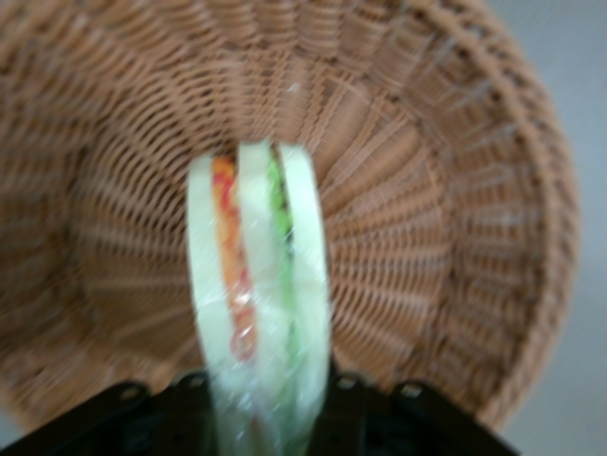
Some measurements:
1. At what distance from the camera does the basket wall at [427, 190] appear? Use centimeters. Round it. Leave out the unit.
20
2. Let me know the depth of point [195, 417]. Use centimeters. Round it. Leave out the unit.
9
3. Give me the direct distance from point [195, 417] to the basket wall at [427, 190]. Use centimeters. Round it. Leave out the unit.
15
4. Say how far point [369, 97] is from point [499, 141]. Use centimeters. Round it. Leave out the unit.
7
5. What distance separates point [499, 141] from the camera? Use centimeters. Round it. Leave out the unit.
16
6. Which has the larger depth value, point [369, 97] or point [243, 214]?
point [369, 97]
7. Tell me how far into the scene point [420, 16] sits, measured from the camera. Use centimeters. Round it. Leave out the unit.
14
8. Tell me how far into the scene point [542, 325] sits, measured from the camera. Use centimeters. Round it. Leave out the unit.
17
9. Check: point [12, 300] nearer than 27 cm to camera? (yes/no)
Yes
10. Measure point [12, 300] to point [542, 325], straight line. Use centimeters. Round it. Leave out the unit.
26
